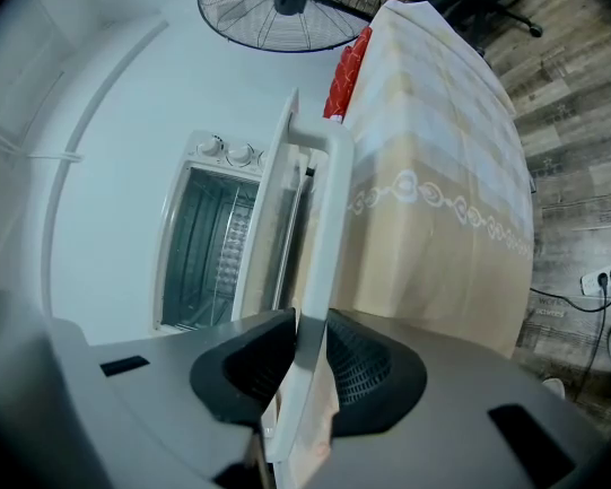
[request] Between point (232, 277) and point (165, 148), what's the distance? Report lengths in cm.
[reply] around 65.4 centimetres
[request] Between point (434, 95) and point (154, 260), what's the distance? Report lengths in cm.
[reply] around 44.4 centimetres
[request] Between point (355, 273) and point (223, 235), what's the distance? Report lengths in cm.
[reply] around 48.0 centimetres
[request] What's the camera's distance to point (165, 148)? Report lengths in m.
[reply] around 0.565 metres
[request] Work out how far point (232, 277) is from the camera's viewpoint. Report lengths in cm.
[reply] around 51.6 centimetres
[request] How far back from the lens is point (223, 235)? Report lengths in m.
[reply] around 0.495 metres
